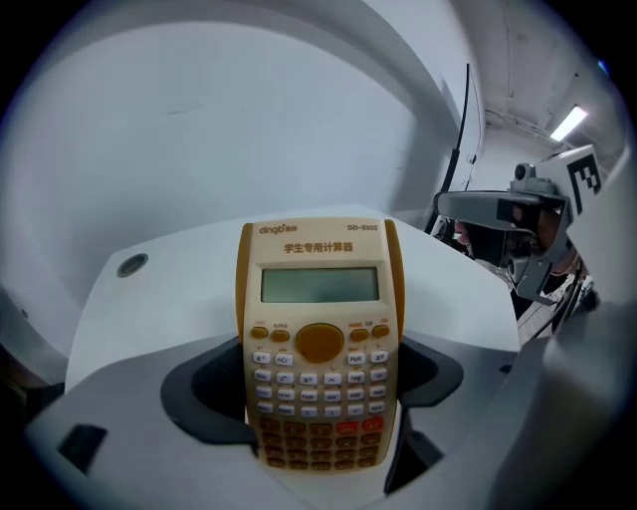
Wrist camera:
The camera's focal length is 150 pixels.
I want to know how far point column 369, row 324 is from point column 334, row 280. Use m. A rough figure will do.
0.03 meters
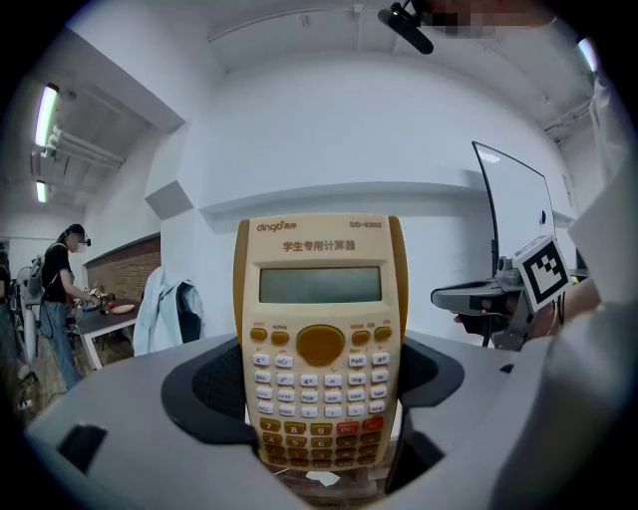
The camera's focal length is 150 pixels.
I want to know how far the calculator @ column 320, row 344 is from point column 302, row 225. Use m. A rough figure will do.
0.07 meters
